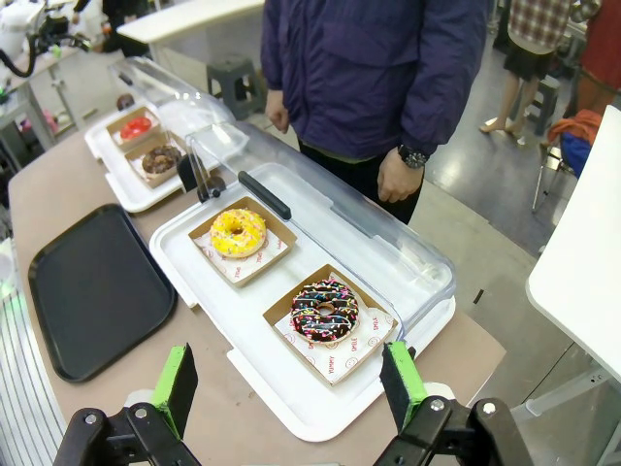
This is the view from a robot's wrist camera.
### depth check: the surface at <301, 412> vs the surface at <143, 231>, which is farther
The surface at <143, 231>

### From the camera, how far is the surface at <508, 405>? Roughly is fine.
1.09m

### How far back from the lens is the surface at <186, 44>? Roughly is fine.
2.91m

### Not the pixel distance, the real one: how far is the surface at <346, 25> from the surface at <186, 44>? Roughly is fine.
3.11m

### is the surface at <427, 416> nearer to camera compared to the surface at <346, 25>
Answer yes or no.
Yes

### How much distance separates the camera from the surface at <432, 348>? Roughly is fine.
0.47m

